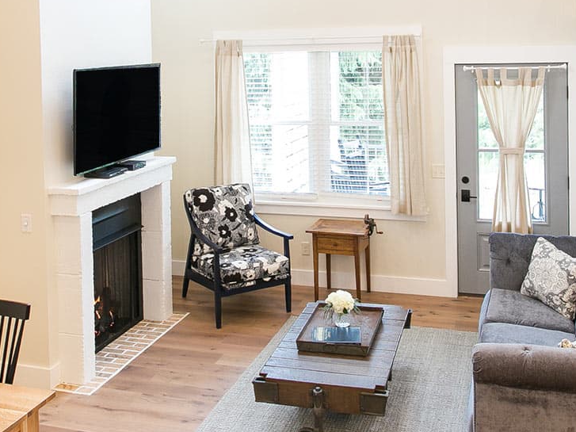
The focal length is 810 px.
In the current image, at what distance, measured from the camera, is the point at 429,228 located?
280 inches

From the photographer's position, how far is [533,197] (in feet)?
22.4

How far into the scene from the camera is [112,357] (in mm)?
5786

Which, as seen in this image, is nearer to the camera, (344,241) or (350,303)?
(350,303)

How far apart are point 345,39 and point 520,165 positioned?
1.84m

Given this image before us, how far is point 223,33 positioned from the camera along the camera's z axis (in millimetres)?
7292

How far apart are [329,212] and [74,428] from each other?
334cm

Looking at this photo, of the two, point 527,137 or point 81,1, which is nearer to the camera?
point 81,1

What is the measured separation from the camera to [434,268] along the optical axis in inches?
282

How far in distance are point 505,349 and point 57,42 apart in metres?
3.25

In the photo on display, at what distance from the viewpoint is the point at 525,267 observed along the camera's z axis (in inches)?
229

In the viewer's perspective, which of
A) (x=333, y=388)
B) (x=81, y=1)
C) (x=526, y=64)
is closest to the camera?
(x=333, y=388)

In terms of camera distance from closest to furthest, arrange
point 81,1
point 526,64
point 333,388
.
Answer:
point 333,388 → point 81,1 → point 526,64

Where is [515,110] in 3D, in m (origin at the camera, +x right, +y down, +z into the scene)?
(1.89, -0.88, 6.70)

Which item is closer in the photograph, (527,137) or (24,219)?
(24,219)

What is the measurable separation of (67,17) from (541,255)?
11.7 feet

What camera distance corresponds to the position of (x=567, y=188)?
6.70 meters

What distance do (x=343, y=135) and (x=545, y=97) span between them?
5.79 ft

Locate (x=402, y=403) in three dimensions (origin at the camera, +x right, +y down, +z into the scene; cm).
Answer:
(70, 113, 508)

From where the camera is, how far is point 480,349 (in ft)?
12.1

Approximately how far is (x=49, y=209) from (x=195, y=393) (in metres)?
1.47

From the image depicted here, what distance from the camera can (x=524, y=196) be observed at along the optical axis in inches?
267

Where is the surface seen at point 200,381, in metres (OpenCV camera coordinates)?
(-0.57, 1.07, 5.39)
